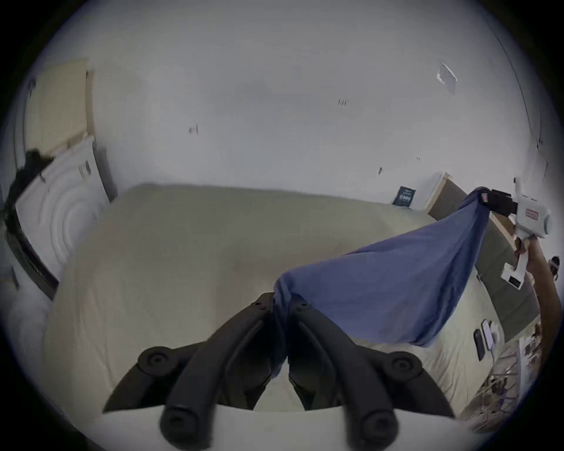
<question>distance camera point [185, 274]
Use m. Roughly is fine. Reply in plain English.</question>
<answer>Point [185, 274] lies at roughly 0.39 m from the camera.</answer>
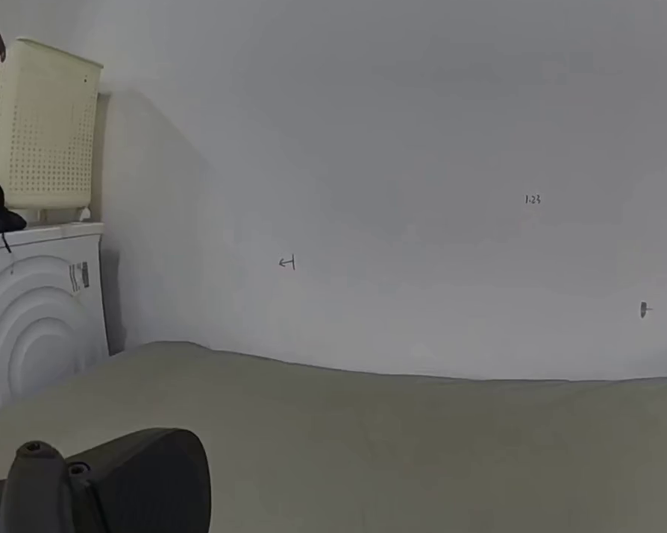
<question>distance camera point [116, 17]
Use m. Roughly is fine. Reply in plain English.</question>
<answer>Point [116, 17] lies at roughly 1.24 m from the camera.</answer>
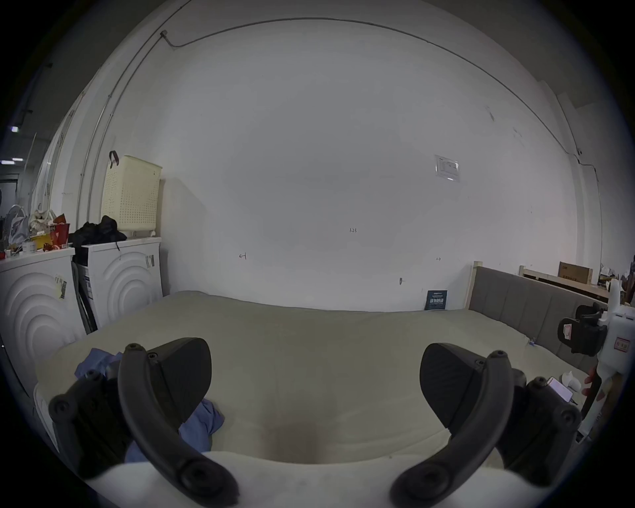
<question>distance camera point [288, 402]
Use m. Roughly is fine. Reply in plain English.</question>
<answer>Point [288, 402] lies at roughly 0.37 m from the camera.</answer>
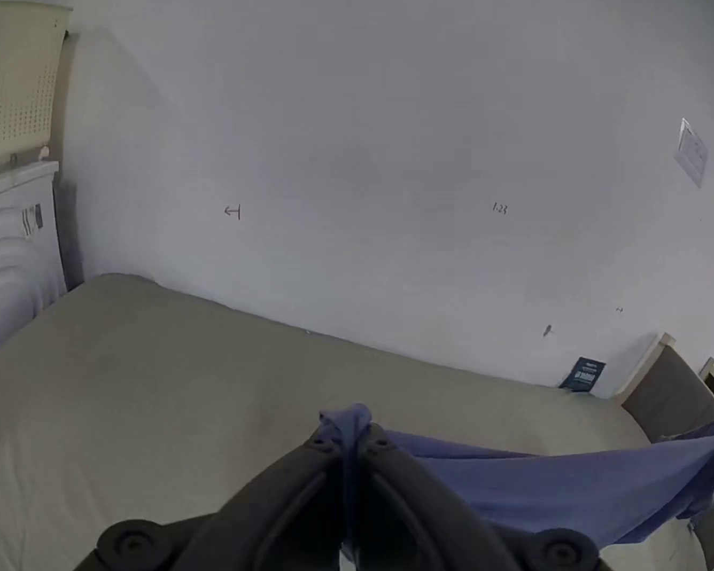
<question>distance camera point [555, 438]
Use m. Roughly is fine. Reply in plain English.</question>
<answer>Point [555, 438] lies at roughly 0.66 m from the camera.</answer>
